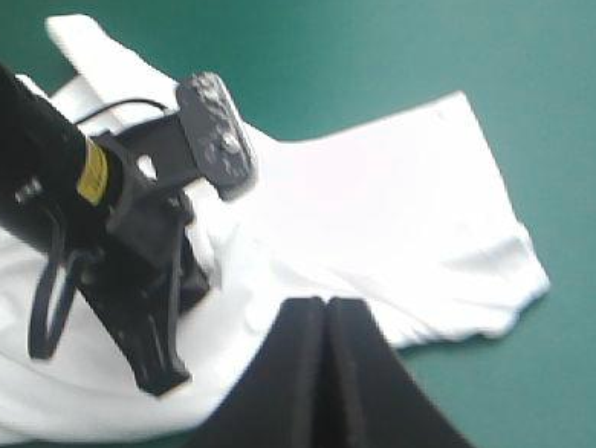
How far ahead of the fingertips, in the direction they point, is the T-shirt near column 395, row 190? The T-shirt near column 395, row 190: 14.4 inches.
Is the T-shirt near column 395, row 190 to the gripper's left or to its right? right
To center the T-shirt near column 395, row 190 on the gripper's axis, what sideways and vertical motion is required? It's 2.0 inches right and 5.2 inches down in the gripper's frame.
